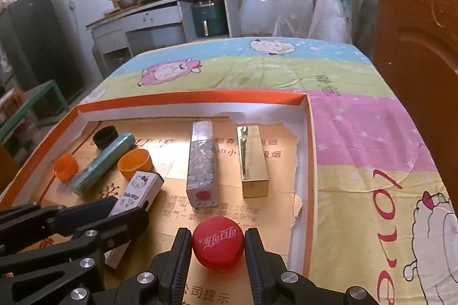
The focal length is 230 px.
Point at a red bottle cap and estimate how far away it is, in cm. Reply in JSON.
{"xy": [216, 240], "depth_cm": 11.9}
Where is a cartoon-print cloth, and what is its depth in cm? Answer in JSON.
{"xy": [389, 236], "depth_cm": 12.1}
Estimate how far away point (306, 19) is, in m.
1.402
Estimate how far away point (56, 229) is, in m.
0.118
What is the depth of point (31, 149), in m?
1.400
